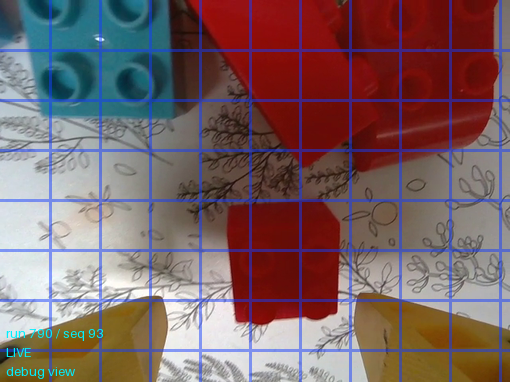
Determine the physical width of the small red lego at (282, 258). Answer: Approx. 31 millimetres.
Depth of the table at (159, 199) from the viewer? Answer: Approx. 100 millimetres.
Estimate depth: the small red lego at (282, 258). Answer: Approx. 86 millimetres.
